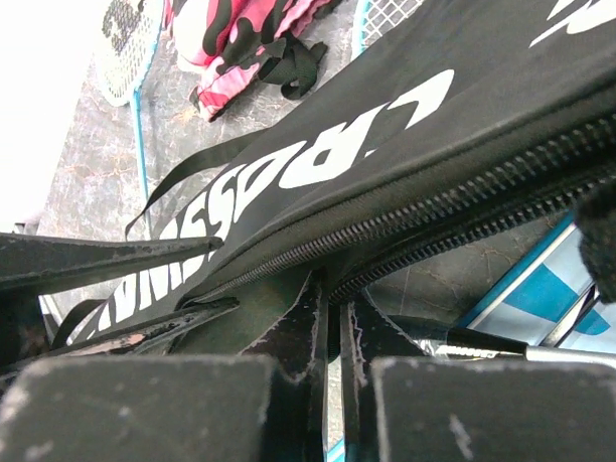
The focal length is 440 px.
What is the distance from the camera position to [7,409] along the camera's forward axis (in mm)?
34

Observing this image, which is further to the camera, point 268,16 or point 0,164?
point 0,164

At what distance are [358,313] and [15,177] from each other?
2.531 feet

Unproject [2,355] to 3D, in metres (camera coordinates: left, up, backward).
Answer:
(0.106, -0.043, -0.159)

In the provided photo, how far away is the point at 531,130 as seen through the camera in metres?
0.08

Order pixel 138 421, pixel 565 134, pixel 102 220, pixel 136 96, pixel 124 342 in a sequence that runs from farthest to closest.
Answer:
pixel 102 220, pixel 136 96, pixel 124 342, pixel 565 134, pixel 138 421

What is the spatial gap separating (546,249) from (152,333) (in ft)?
0.58

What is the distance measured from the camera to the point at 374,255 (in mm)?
118

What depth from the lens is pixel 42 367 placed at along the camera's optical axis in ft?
0.12

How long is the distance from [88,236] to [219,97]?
310 mm

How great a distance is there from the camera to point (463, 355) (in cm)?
20.1

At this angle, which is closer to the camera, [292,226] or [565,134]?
[565,134]

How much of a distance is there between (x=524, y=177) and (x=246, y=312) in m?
0.12

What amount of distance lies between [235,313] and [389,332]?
0.308 feet

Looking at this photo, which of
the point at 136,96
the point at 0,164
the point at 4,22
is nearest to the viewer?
the point at 136,96

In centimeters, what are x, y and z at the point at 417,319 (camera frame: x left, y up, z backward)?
(-5.9, -4.8, -23.1)

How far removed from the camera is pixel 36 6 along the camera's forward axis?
606 millimetres

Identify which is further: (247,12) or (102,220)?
(102,220)

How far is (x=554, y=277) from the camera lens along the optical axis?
19.7 centimetres

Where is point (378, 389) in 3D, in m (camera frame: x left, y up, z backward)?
(-0.006, -0.013, -0.034)

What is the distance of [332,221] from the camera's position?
11.7cm

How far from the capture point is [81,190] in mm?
591

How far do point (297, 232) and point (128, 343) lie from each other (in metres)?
0.07
